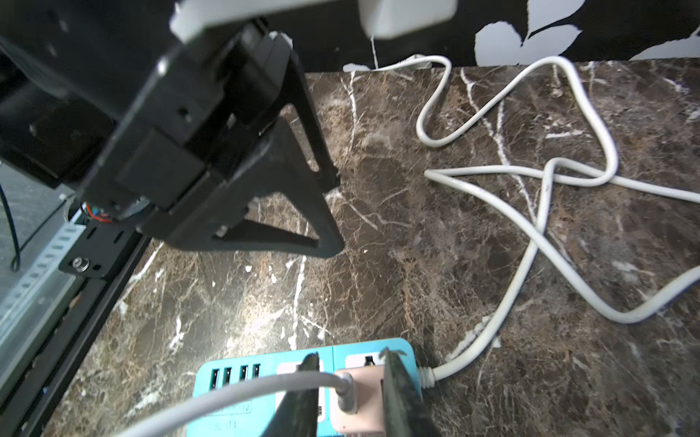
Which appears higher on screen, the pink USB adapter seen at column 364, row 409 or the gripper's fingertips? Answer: The gripper's fingertips are higher in the 2D image.
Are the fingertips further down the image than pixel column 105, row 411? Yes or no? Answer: No.
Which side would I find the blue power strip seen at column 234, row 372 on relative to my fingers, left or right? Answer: That's left.
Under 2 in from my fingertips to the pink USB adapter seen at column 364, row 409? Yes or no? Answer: yes
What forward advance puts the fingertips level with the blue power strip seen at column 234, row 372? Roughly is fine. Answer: Roughly 5 cm ahead of the tips.
